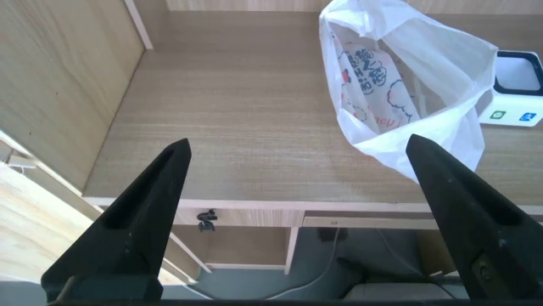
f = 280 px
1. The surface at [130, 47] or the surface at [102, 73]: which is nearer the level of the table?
It's the surface at [130, 47].
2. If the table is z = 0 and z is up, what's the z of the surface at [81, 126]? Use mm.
It's 49 millimetres up.
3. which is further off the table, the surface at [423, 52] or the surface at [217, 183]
It's the surface at [423, 52].
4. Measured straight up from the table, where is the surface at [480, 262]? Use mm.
It's 259 millimetres up.
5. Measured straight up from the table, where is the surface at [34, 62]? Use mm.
Its height is 144 millimetres.
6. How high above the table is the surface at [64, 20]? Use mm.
Its height is 146 millimetres.
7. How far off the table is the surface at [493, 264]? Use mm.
It's 264 millimetres up.
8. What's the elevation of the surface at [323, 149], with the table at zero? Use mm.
It's 0 millimetres up.
